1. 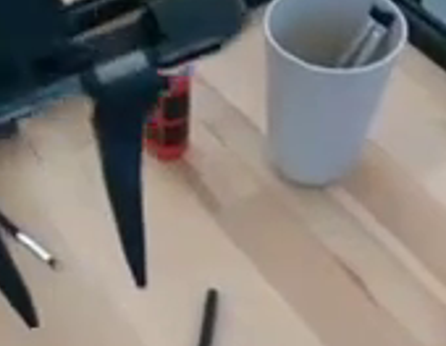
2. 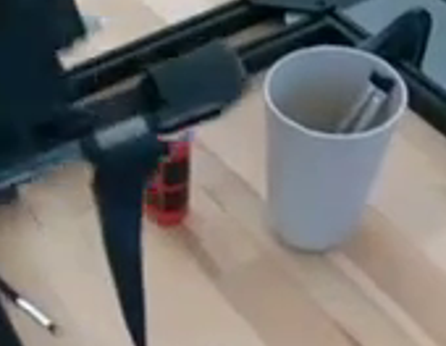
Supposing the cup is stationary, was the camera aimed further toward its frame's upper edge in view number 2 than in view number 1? yes
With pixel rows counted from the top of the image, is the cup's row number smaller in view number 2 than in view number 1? no
